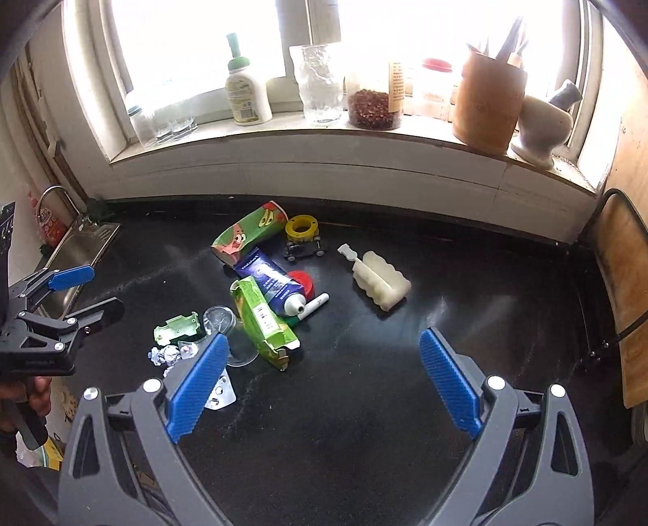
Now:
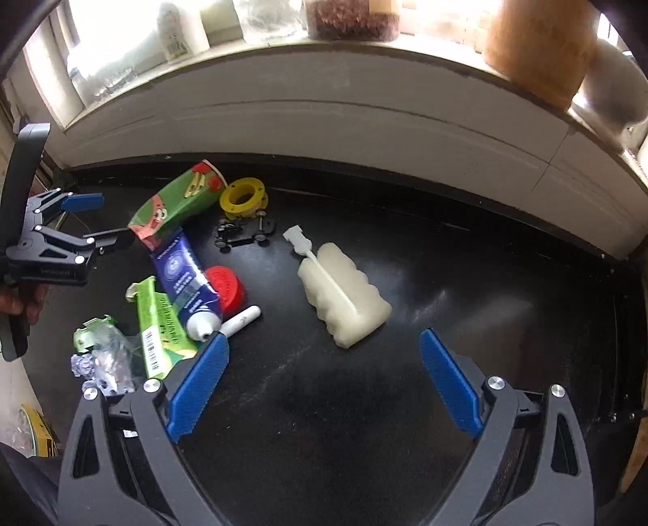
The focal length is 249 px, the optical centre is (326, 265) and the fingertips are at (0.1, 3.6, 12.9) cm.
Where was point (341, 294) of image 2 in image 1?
[380, 279]
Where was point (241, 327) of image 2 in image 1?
[318, 306]
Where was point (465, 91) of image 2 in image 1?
[441, 155]
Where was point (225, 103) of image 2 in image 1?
[288, 161]
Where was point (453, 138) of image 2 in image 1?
[436, 183]
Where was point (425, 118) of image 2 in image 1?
[418, 173]
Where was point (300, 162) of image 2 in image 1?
[339, 204]
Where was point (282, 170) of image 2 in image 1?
[325, 210]
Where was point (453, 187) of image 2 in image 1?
[439, 213]
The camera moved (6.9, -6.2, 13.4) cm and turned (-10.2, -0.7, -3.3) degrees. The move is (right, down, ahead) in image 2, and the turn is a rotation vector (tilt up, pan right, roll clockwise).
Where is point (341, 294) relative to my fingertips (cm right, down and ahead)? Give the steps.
Same point in image 1: (380, 279)
Lens distortion: small
Corrected for the turn = (380, 279) rotated by (10.2, 0.7, 3.3) degrees = (384, 238)
Shift in y = 238 − 294 = -56 px
Pixels from centre = 238 − 265 = -27 px
Depth = (focal length × move down − pixels from centre × move ahead) ÷ shift = (249 × (-6.2) − (-27) × 13.4) ÷ (-56) = (-1543.8 − (-361.8)) ÷ (-56) = -1182 ÷ (-56) = 21.1 cm
Right of the camera = (x − centre x) × depth ÷ focal length = (341 − 326) × 21.1 ÷ 249 = 1.3 cm
Down from the camera = (y − centre y) × depth ÷ focal length = (294 − 265) × 21.1 ÷ 249 = 2.5 cm
From the fingertips = (right, down, depth) − fingertips = (1.3, 2.5, 21.1) − (0.1, 3.6, 12.9) = (1.2, -1.1, 8.2) cm
Would the fingertips close on that exact spot? no
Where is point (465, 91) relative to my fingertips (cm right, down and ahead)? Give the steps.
Same point in image 1: (441, 155)
Lens distortion: too large to triangulate
Depth by eye ≈ 13.8 cm
Right of the camera ≈ 11.2 cm
Down from the camera ≈ -13.9 cm
From the fingertips = (right, down, depth) − fingertips = (11.2, -13.9, 13.8) − (0.1, 3.6, 12.9) = (11.1, -17.5, 0.9) cm
Would the fingertips close on that exact spot? no
